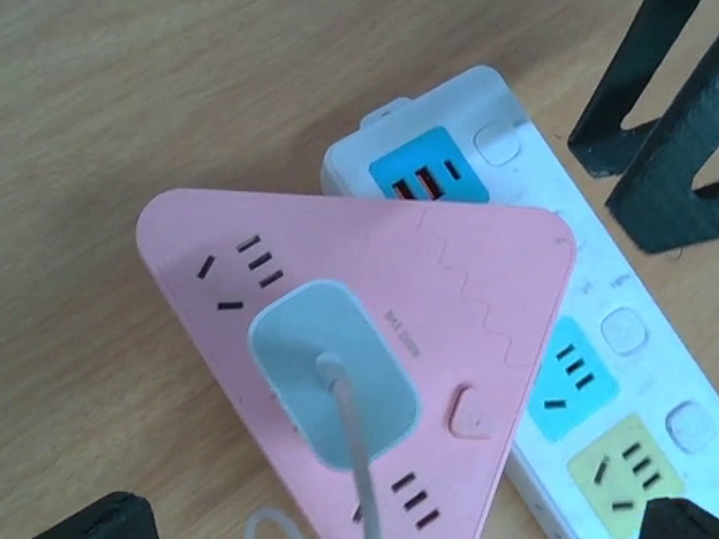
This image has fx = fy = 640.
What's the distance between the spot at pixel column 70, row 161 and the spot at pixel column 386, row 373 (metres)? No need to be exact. approx. 0.17 metres
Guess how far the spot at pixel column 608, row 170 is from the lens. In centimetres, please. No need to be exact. approx. 18 centimetres
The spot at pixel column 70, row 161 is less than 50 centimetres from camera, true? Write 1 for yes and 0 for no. 1
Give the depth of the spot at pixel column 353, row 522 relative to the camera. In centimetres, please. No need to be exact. approx. 17 centimetres
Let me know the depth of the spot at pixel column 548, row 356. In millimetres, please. approx. 220 millimetres
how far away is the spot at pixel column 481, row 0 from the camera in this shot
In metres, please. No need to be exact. approx. 0.29 metres
